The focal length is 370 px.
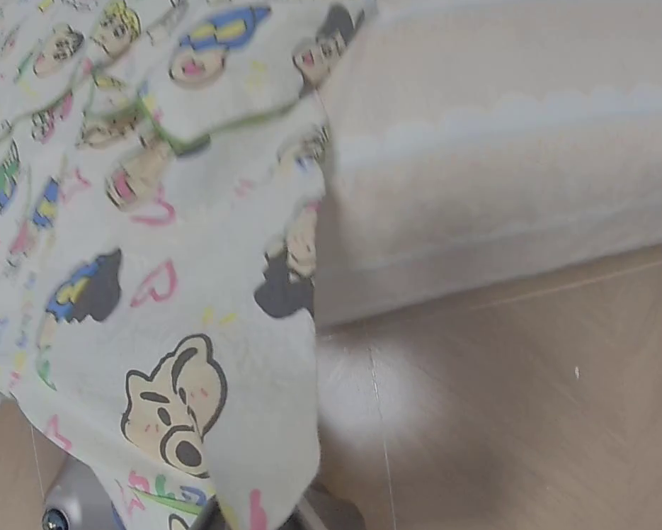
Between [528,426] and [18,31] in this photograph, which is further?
[528,426]

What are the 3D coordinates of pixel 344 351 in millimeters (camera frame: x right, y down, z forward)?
(24, 135, 573)

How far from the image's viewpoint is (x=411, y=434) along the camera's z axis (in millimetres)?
537

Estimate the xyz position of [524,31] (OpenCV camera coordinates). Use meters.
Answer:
(0.111, -0.127, 0.181)

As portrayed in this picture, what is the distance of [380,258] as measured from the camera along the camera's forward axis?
8.49 inches

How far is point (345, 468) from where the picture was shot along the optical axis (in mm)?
537

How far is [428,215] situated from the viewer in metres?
0.196

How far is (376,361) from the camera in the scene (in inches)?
22.34

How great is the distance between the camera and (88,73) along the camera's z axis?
0.681 ft

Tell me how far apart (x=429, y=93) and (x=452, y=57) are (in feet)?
0.085

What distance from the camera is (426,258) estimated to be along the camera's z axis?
22.0 cm

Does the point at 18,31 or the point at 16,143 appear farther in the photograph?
the point at 18,31

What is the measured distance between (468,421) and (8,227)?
2.006 feet

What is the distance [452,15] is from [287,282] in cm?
18.2

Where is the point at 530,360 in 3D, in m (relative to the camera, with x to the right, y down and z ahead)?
(0.312, 0.137, 0.538)

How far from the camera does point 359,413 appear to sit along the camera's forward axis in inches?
21.87

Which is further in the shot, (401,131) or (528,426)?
(528,426)

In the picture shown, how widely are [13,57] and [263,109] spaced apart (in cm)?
31.2

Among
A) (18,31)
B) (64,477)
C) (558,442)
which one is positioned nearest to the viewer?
(18,31)

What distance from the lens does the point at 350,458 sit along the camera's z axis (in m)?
0.540

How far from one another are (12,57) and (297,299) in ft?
1.295

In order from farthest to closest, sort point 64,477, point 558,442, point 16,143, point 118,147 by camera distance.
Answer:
1. point 558,442
2. point 64,477
3. point 16,143
4. point 118,147

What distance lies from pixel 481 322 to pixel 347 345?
0.211 metres
